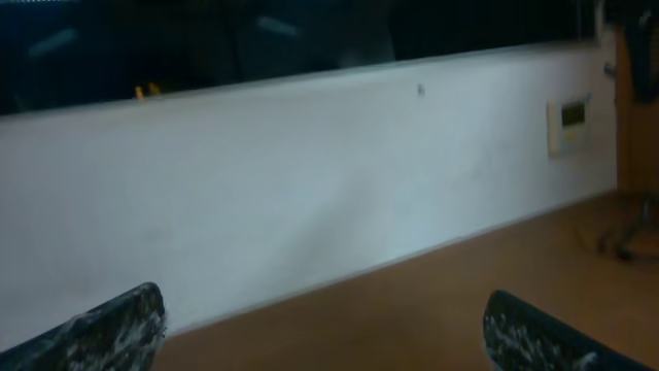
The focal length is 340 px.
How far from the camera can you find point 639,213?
27.93 inches

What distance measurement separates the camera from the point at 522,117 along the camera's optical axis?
0.764m

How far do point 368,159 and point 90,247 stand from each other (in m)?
0.488

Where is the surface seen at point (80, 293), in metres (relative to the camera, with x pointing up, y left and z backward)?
(-0.166, 0.388, -0.514)

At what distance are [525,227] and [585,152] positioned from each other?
0.958ft

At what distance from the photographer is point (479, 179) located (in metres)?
0.744

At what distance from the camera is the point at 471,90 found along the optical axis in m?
0.708

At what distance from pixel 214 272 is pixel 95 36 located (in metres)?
0.422

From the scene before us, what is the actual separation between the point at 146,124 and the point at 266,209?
23.4cm

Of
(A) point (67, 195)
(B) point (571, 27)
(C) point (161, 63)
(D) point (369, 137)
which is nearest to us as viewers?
(A) point (67, 195)

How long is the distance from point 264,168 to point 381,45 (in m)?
0.341

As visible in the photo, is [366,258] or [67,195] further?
[366,258]

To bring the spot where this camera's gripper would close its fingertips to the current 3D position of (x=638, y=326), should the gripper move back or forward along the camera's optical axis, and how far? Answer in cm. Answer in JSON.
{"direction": "forward", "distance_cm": 30.9}

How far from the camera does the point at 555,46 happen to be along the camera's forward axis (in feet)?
2.576

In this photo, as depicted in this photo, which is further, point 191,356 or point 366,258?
point 366,258

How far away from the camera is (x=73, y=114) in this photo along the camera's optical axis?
49.1 cm

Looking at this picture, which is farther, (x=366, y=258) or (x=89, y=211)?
(x=366, y=258)

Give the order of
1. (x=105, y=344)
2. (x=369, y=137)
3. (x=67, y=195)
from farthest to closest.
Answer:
(x=369, y=137) > (x=67, y=195) > (x=105, y=344)

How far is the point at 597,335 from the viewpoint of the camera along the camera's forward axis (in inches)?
15.81

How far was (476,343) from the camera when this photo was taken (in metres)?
0.425

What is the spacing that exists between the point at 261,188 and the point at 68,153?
0.288 metres

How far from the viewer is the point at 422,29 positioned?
693 mm

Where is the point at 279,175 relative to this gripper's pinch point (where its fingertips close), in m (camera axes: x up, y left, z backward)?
(0.052, 0.089, -0.501)

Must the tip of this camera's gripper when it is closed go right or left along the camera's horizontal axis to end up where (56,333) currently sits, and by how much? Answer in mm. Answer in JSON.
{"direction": "left", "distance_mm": 53}

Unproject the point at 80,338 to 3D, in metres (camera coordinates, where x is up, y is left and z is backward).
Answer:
(-0.029, 0.048, -0.063)

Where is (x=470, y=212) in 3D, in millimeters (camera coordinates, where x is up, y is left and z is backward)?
(-60, -312, -746)

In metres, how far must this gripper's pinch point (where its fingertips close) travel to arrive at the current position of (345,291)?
0.551
